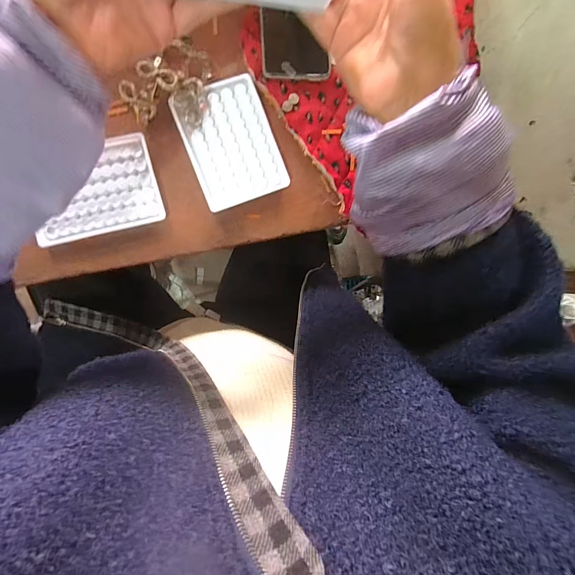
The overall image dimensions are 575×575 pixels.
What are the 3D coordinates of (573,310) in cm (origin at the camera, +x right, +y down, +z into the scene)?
(101.6, 8.1, 118.2)

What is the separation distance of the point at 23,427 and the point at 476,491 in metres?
0.250

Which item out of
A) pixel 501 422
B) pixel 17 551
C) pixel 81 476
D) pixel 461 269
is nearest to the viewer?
pixel 17 551

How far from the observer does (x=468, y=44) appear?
0.402 m

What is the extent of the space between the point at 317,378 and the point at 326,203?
8.08 inches

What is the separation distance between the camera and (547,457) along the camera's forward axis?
217mm

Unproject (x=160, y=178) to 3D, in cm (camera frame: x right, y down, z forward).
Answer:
(-13.9, -11.9, 35.8)

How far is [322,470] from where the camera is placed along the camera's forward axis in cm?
23.0

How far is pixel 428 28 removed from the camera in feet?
0.628

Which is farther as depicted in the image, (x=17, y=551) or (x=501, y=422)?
(x=501, y=422)

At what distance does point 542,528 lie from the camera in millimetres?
164

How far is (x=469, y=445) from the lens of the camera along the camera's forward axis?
0.197 metres

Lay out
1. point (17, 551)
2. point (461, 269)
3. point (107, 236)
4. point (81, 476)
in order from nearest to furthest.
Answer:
point (17, 551) → point (81, 476) → point (461, 269) → point (107, 236)

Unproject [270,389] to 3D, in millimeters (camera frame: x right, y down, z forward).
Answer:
(-17, 97, 314)

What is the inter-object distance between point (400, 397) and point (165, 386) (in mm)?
177

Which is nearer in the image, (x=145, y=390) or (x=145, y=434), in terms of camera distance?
(x=145, y=434)

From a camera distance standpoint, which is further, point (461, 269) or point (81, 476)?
point (461, 269)

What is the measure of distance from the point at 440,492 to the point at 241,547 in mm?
114

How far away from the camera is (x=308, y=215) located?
0.387m

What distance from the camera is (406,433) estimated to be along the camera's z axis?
215 millimetres

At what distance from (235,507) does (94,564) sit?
0.076m

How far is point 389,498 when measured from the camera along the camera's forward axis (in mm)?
204
